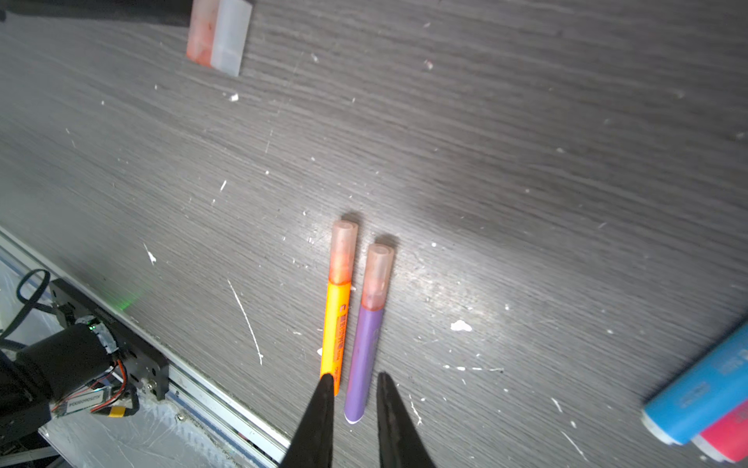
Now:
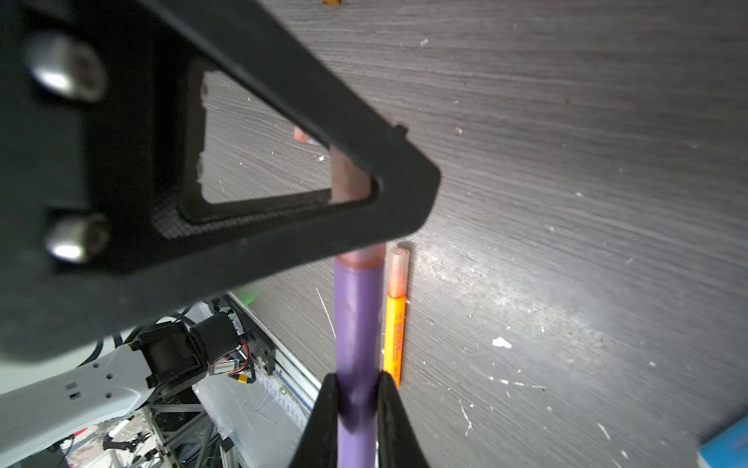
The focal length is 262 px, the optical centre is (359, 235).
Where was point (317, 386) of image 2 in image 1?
[230, 404]
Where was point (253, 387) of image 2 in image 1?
[137, 418]
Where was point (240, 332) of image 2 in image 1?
[111, 349]
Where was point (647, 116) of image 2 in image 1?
[640, 58]
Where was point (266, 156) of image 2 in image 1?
[146, 92]
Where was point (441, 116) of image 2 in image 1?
[406, 44]
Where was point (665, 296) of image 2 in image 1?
[631, 261]
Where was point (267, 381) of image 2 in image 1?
[157, 408]
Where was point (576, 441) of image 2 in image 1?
[529, 419]
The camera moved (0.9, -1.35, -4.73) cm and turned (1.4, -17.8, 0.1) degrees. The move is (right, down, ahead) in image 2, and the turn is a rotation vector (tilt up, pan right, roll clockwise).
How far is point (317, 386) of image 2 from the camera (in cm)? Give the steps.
Match in image 1: (230, 404)
Lens distortion: small, but non-square pixels can throw off triangulation
Estimated depth ≈ 34.4 cm
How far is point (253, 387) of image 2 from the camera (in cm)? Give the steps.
Match in image 1: (137, 418)
Lens distortion: small, but non-square pixels can throw off triangulation
Estimated depth ≈ 48.4 cm
